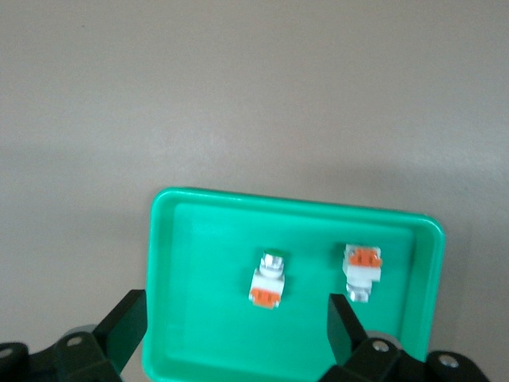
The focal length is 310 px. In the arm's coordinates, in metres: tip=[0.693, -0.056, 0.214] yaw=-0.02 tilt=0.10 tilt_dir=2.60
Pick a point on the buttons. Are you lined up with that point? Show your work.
Buttons: pixel (268, 280)
Going straight down, the gripper lands at: (264, 237)
Error right in the image ~ 0.006 m
Error up in the image ~ -0.044 m
Image right, in the arm's axes = (cos(yaw), sin(yaw)) = (cos(-0.02), sin(-0.02)) = (1.000, -0.020)
Image up, in the arm's axes = (-sin(yaw), cos(yaw)) = (0.020, 1.000)
Move = error right * image right + error up * image up = 0.006 * (1.000, -0.020) + (-0.044) * (0.020, 1.000) = (0.005, -0.044) m
Target = tip + move = (0.693, -0.056) + (0.005, -0.044) = (0.698, -0.100) m
Length of the move = sqrt(0.005**2 + (-0.044)**2) = 0.044 m
Lined up (within 0.02 m)? 0.044 >= 0.02, so no
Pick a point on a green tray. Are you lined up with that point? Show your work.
Green tray: pixel (199, 239)
Going straight down, the gripper lands at: (264, 237)
Error right in the image ~ -0.081 m
Error up in the image ~ -0.001 m
Image right, in the arm's axes = (cos(yaw), sin(yaw)) = (cos(-0.02), sin(-0.02)) = (1.000, -0.020)
Image up, in the arm's axes = (-sin(yaw), cos(yaw)) = (0.020, 1.000)
Move = error right * image right + error up * image up = -0.081 * (1.000, -0.020) + (-0.001) * (0.020, 1.000) = (-0.081, 0.001) m
Target = tip + move = (0.693, -0.056) + (-0.081, 0.001) = (0.612, -0.055) m
Length of the move = sqrt((-0.081)**2 + 0.001**2) = 0.081 m
Lined up (within 0.02 m)? 0.081 >= 0.02, so no
